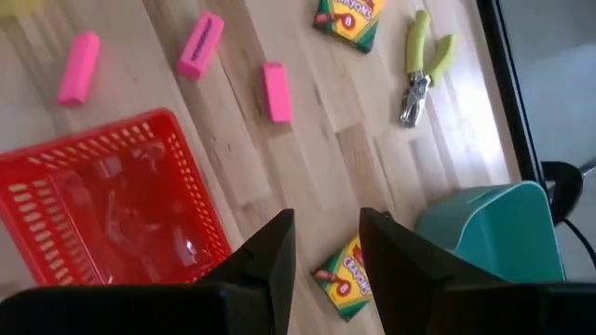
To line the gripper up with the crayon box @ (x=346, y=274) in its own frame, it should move 37 millimeters to the right and 171 millimeters down.
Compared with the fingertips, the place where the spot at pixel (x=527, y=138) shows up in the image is higher.
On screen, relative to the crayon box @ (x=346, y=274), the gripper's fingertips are higher.
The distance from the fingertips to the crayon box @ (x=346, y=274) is 247 millimeters.
